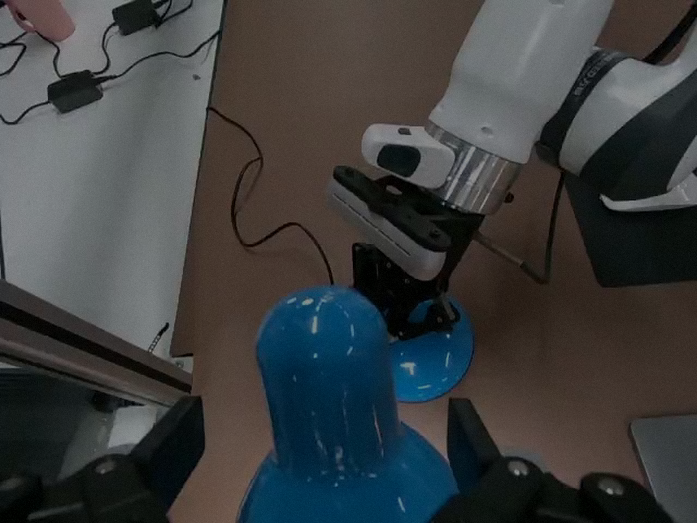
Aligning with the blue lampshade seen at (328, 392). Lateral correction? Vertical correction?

Right 0.1 cm / up 0.8 cm.

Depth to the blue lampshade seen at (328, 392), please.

14.7 cm.

